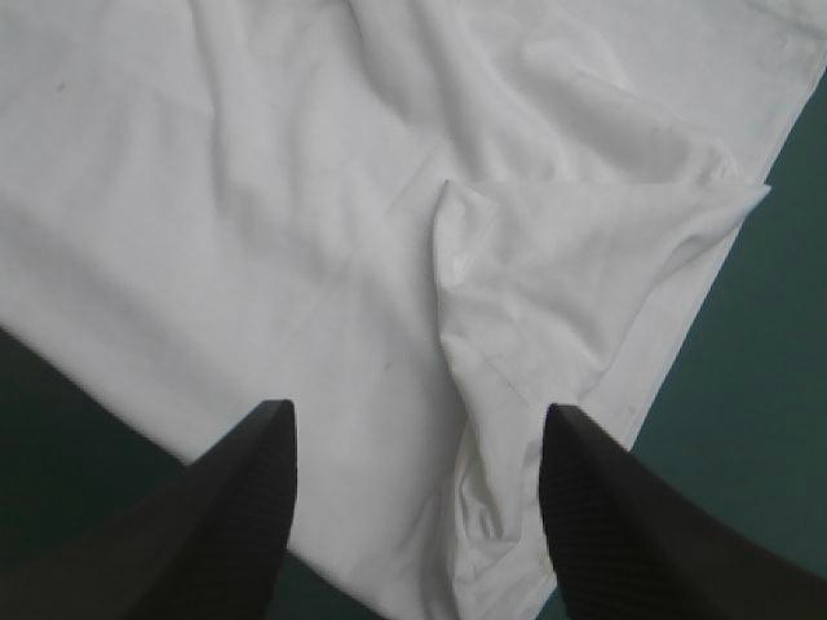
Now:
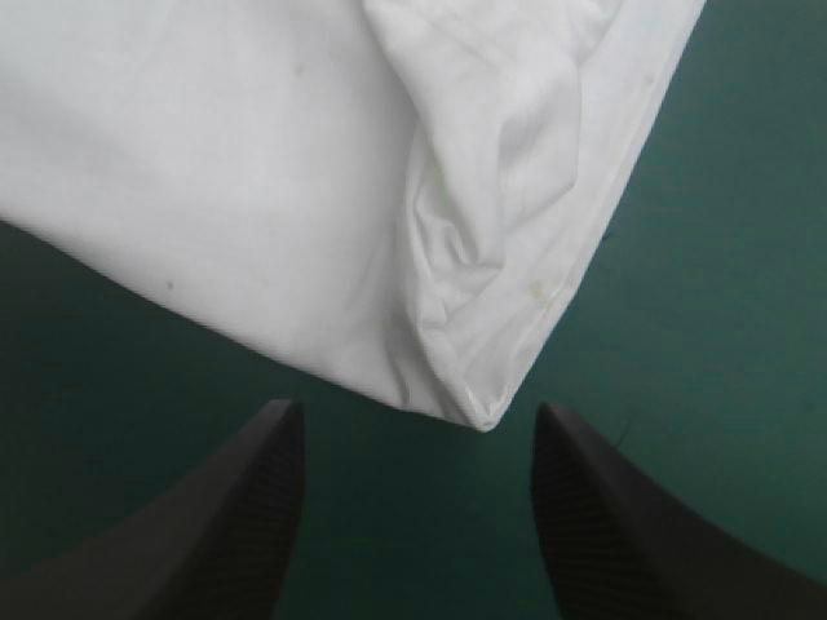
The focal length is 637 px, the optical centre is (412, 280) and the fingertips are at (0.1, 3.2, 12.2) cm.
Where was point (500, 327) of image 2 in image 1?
[511, 587]
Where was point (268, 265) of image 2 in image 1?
[343, 508]
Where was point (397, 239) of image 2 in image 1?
[442, 504]
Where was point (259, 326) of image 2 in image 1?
[329, 556]
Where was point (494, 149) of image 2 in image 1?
[520, 460]
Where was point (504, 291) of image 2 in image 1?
[517, 557]
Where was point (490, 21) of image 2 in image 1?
[524, 364]
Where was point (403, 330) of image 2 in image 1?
[440, 581]
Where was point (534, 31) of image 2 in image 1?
[553, 377]
